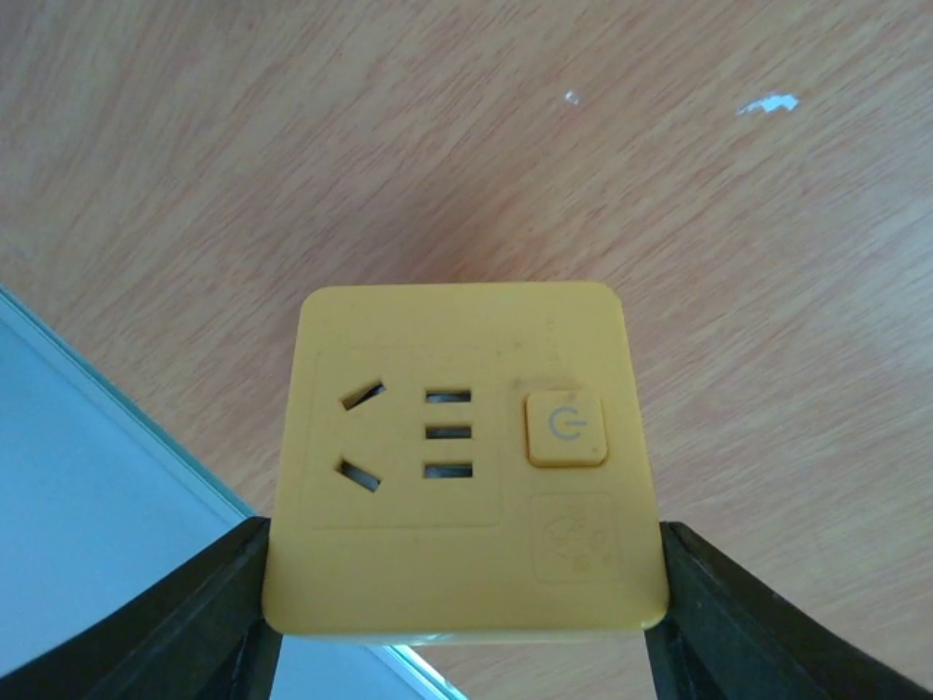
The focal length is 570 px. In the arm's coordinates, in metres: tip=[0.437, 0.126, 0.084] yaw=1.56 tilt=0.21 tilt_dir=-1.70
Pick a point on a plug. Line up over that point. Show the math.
Plug: pixel (464, 496)
Going straight down, the gripper lands at: (465, 547)
Offset right in the image ≈ 0.001 m
Offset up in the image ≈ 0.014 m
Image right, in the arm's axes = (cos(yaw), sin(yaw)) = (cos(1.56), sin(1.56)) = (0.011, 1.000)
Image up, in the arm's axes = (-sin(yaw), cos(yaw)) = (-1.000, 0.011)
Move = offset right · image right + offset up · image up = 0.001 · (0.011, 1.000) + 0.014 · (-1.000, 0.011) = (-0.014, 0.001) m
New position = tip + move = (0.437, 0.126) + (-0.014, 0.001) = (0.423, 0.127) m
Length of the move = √((-0.014)² + 0.001²) = 0.014 m
Lined up before the move (within 0.02 m)? 0.014 < 0.02, so yes
